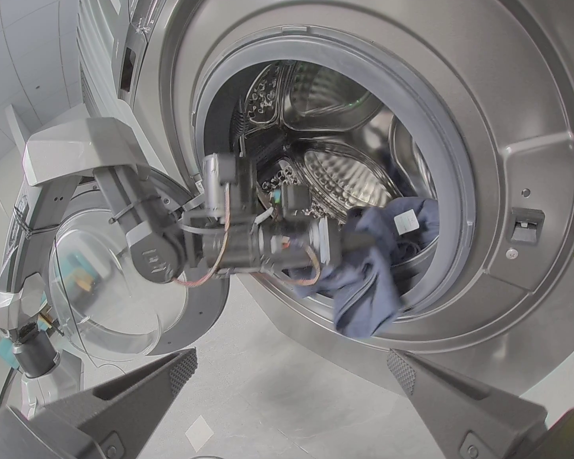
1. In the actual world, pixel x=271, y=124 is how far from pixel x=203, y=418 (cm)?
86.8 cm
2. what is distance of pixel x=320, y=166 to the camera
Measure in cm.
52.9 cm
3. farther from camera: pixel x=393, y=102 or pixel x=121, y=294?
Pixel x=121, y=294
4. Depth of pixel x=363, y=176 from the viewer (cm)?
45.4 cm
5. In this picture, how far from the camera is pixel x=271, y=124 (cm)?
48.8 cm
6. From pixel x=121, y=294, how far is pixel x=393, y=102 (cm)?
50.3 cm
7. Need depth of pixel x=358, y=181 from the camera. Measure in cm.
47.6 cm
